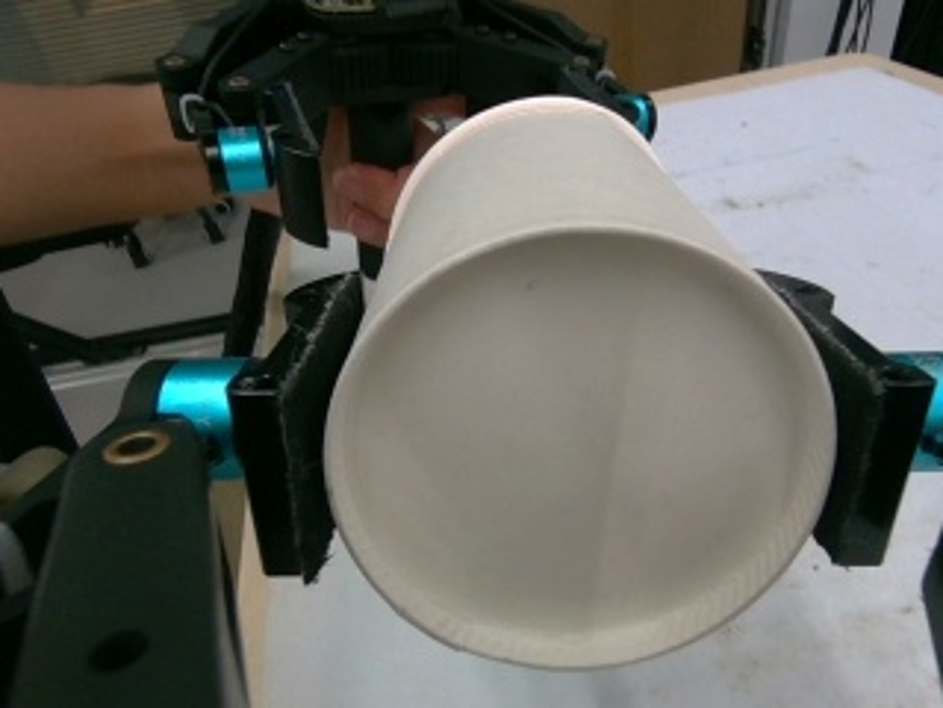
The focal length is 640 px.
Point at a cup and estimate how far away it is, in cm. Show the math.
Location: (570, 399)
Edges: (366, 572), (735, 251)
Size in pixels = √((735 - 366)² + (572 - 251)²) = 489 px
Actual size ≈ 5.8 cm
Depth = focal length × actual size / size in pixels = 640 × 5.8 / 489 = 7.6 cm
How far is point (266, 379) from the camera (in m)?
0.079
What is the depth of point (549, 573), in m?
0.083
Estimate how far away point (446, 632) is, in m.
0.082
